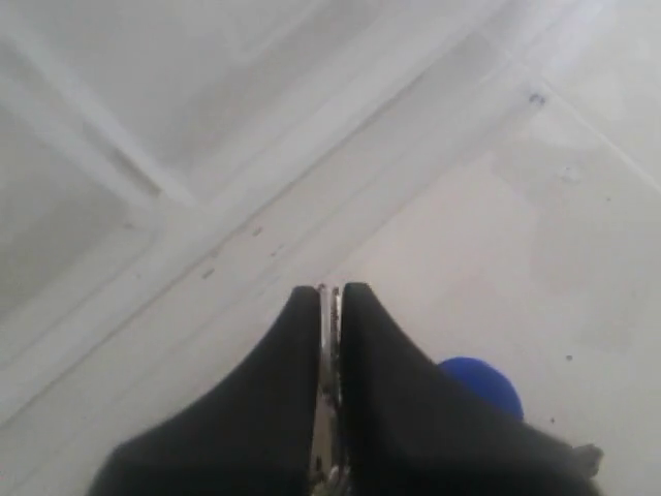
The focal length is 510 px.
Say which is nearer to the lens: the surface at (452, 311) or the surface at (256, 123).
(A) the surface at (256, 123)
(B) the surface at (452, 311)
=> (B) the surface at (452, 311)
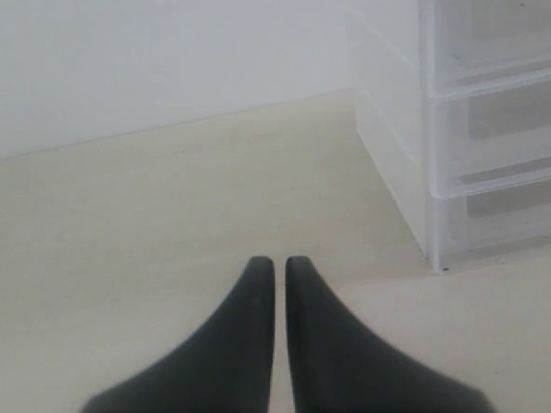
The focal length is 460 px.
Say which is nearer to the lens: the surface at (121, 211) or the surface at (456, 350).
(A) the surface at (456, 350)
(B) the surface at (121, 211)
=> (A) the surface at (456, 350)
